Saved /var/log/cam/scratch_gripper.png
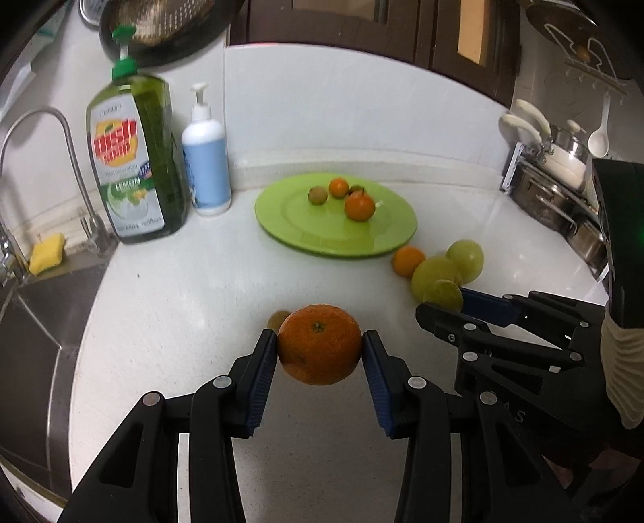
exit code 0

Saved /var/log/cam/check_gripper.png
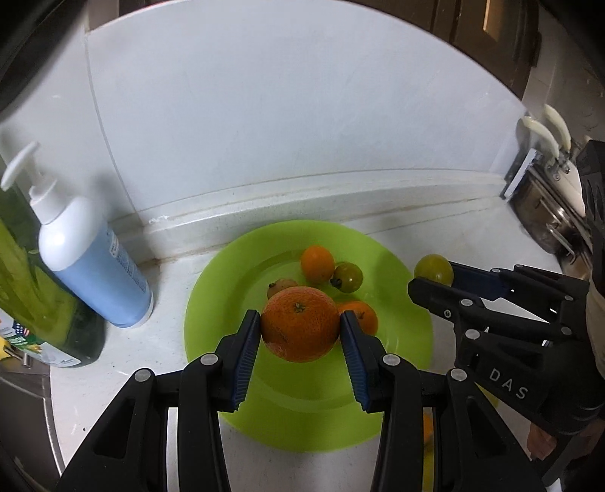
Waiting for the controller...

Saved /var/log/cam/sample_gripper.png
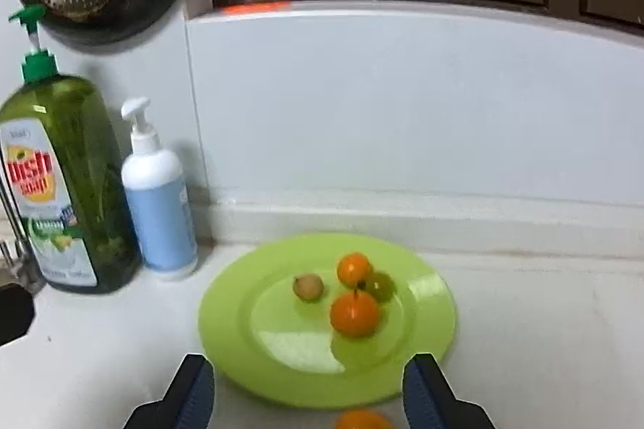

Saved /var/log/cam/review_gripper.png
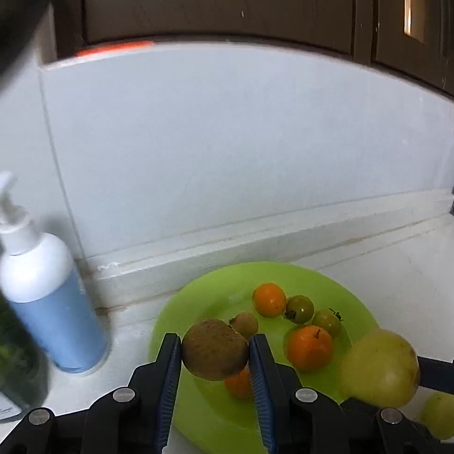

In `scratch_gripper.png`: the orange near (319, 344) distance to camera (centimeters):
10.4
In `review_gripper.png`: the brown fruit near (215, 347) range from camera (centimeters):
11.0
